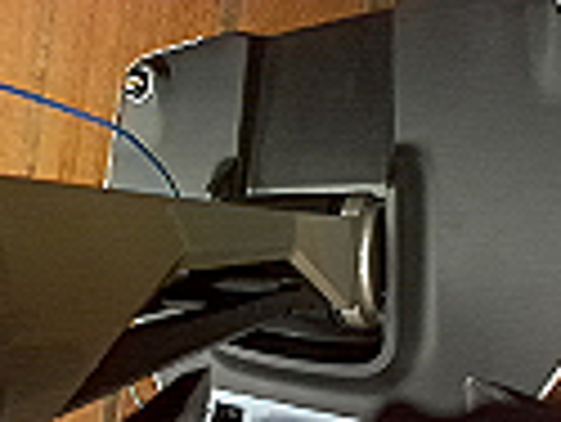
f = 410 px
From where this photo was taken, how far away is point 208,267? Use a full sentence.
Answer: The estimated depth of point 208,267 from the camera is 187 mm.
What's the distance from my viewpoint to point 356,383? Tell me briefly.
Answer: The distance between the lens and point 356,383 is 380 mm.
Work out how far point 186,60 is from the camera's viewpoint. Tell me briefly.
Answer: The camera's distance to point 186,60 comes out to 565 mm.
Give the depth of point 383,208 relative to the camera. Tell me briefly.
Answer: In camera coordinates, point 383,208 has a depth of 363 mm.
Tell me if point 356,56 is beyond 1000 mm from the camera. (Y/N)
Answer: N
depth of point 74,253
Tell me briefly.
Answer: Point 74,253 appears at a camera distance of 122 mm.
